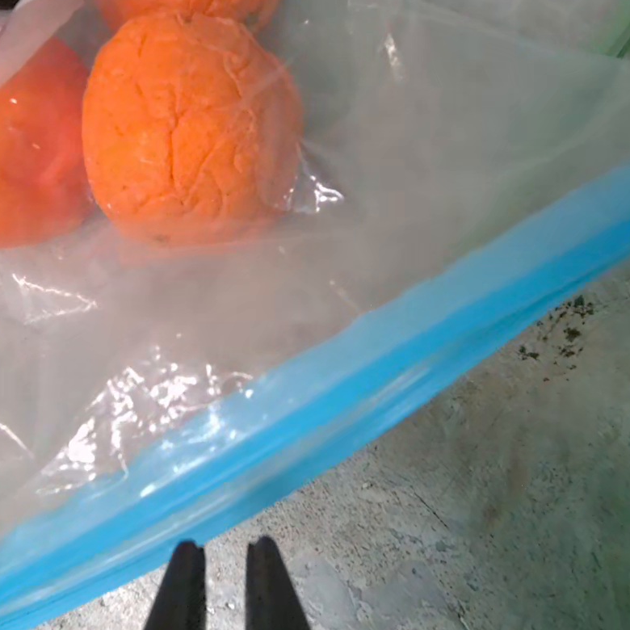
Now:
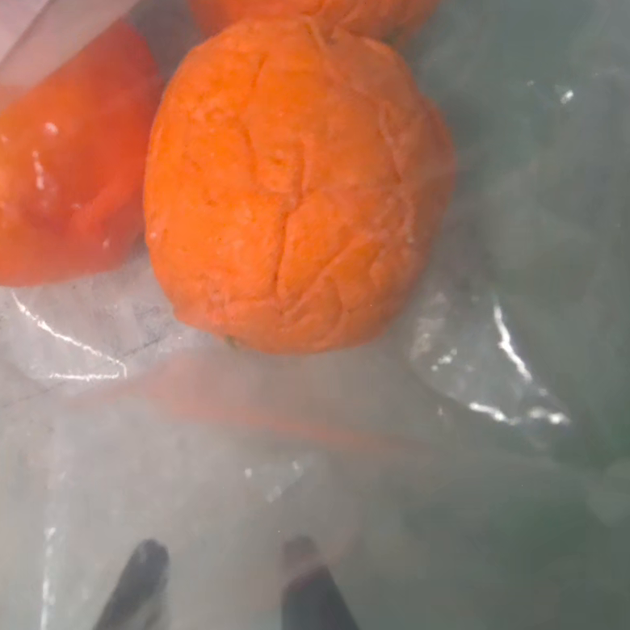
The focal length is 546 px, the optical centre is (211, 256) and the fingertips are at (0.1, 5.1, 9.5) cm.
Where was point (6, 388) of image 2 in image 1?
[7, 336]
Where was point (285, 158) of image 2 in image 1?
[162, 95]
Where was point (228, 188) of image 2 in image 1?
[131, 122]
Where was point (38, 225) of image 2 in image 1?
[14, 184]
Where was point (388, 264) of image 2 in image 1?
[245, 156]
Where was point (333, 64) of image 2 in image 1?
[190, 33]
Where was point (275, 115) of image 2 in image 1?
[153, 71]
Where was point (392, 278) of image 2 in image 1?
[251, 166]
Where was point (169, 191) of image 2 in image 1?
[96, 136]
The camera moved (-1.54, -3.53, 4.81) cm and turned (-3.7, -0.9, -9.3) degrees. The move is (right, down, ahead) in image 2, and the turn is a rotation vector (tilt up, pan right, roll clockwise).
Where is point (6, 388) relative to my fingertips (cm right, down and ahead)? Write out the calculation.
In image 1: (7, 336)
Lens distortion: small
Corrected for the turn = (7, 336) rotated by (3.7, 0.9, 9.3) degrees = (10, 267)
Shift in y = 267 - 388 = -121 px
Pixels from centre = 267 - 256 = 11 px
Depth = (focal length * move down - pixels from centre * move ahead) / shift = (546 * (-3.53) - 11 * 4.81) / (-121) = (-1927.38 - 52.91) / (-121) = -1980.29 / (-121) = 16.4 cm
Right of the camera ≈ -6.2 cm
Down from the camera ≈ 3.7 cm
From the fingertips = (right, down, depth) - fingertips = (-6.2, 3.7, 16.4) - (0.1, 5.1, 9.5) = (-6.3, -1.4, 6.9) cm
Is that point where the fingertips would close? no
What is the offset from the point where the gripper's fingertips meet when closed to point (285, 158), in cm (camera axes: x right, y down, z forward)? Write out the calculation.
In image 1: (162, 95)
Lens distortion: small, but non-square pixels can throw off triangulation
Depth by eye ≈ 10.2 cm
Right of the camera = (x - centre x) * depth / focal length = (285 - 211) * 10.2 / 546 = 1.4 cm
Down from the camera = (y - centre y) * depth / focal length = (158 - 256) * 10.2 / 546 = -1.8 cm
From the fingertips = (right, down, depth) - fingertips = (1.4, -1.8, 10.2) - (0.1, 5.1, 9.5) = (1.3, -6.9, 0.7) cm
Is that point where the fingertips would close? no
